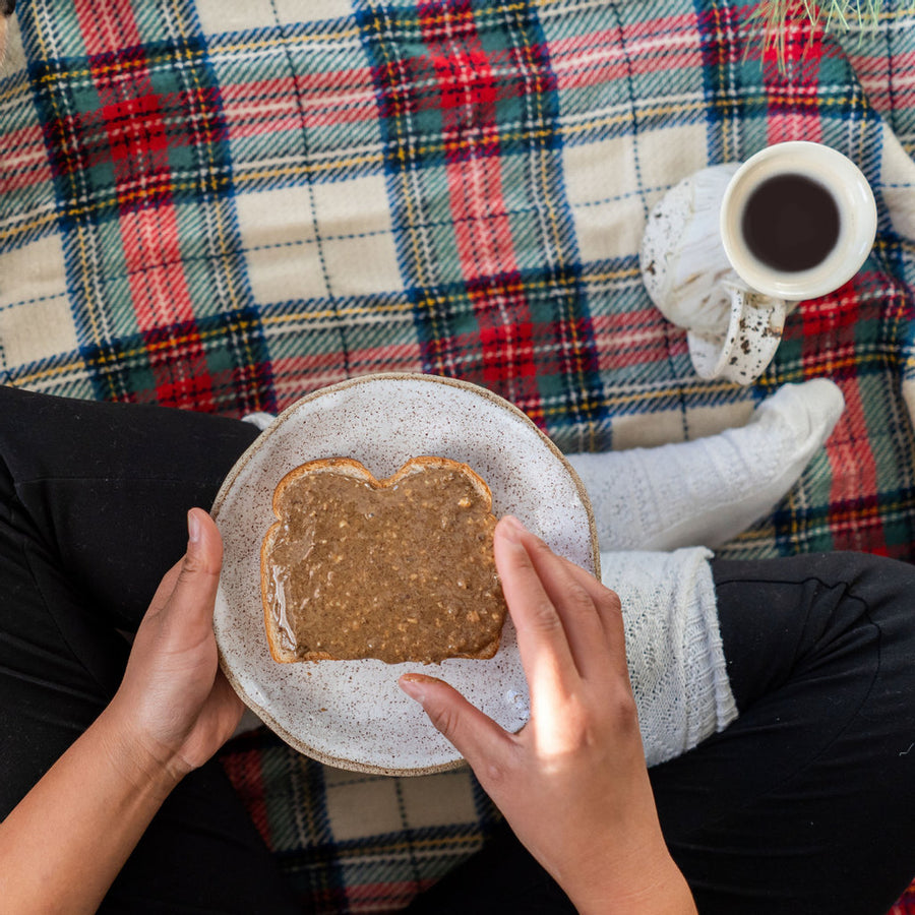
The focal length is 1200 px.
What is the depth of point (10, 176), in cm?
75.5
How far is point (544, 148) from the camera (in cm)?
77.0
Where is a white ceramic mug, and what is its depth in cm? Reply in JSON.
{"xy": [729, 261], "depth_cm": 67.1}
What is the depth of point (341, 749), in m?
0.605
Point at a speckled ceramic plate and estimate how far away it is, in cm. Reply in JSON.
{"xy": [383, 444], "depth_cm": 61.5}
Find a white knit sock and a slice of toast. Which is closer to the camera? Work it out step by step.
White knit sock: at (710, 474), depth ≈ 75.5 cm
Slice of toast: at (380, 564), depth ≈ 59.9 cm
Comparison: 59.9 < 75.5
Closer to the camera: slice of toast
